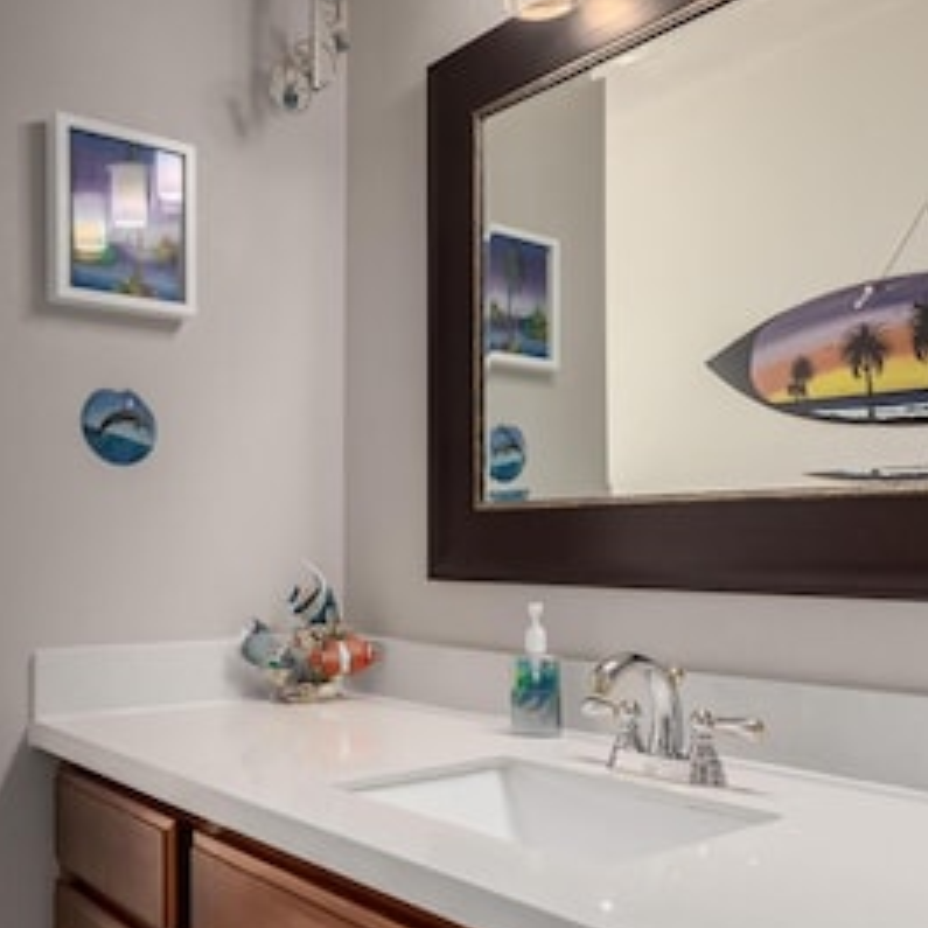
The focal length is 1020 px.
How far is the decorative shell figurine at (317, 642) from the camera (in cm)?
183.2
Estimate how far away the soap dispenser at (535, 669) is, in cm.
148.7
